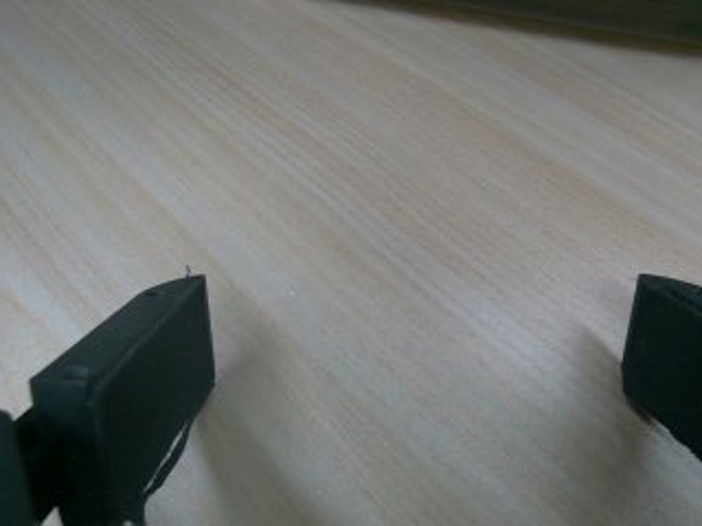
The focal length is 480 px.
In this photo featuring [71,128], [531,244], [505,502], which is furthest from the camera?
[71,128]

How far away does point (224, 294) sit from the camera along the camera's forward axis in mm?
113

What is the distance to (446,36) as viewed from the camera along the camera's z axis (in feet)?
0.50

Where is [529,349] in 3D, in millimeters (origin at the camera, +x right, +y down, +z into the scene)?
(39, 19, 101)

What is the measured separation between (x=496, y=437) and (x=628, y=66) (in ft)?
0.39

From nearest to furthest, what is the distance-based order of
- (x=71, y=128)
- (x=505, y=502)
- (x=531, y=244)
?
(x=505, y=502)
(x=531, y=244)
(x=71, y=128)

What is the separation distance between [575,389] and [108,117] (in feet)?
0.48

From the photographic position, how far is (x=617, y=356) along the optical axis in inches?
3.89

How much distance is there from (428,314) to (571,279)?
35 millimetres

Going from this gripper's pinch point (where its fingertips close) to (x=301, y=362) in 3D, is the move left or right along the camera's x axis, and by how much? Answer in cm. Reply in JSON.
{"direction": "left", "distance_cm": 2.5}

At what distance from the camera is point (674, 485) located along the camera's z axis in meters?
0.09

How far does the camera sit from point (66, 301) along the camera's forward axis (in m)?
0.12

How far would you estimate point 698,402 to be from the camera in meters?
0.07

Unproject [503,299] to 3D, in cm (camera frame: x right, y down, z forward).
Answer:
(3.5, 0.8, 10.7)

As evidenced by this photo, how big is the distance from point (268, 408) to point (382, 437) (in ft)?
0.08

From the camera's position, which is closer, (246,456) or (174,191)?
(246,456)

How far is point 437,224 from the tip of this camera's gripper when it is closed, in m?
0.02

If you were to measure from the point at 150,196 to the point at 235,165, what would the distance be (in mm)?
24

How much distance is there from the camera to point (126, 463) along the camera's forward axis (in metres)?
0.06

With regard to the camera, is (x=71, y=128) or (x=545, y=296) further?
(x=71, y=128)

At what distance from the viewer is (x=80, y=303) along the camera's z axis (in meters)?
0.12

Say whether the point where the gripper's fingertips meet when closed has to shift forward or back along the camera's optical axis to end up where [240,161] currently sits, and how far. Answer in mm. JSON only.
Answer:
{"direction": "forward", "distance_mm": 20}

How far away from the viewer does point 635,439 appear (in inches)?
3.58

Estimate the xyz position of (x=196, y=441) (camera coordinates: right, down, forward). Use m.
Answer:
(-0.031, 0.036, 0.097)

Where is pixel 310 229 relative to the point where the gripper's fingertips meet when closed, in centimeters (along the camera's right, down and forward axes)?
(-2.4, -1.5, 0.8)

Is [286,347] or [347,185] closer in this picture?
[286,347]

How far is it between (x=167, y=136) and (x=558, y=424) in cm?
12.5
